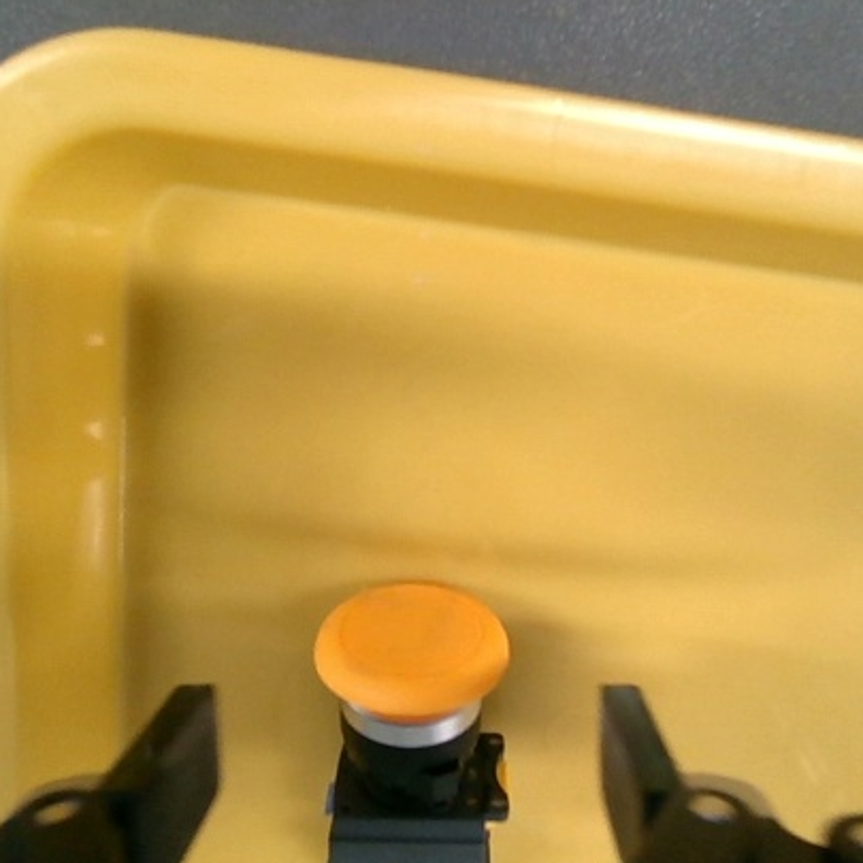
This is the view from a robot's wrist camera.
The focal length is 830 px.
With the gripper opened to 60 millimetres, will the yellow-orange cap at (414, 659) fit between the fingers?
yep

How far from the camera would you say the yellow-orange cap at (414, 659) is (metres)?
0.158

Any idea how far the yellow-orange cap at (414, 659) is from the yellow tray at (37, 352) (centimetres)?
8.8

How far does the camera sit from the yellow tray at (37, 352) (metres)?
0.143

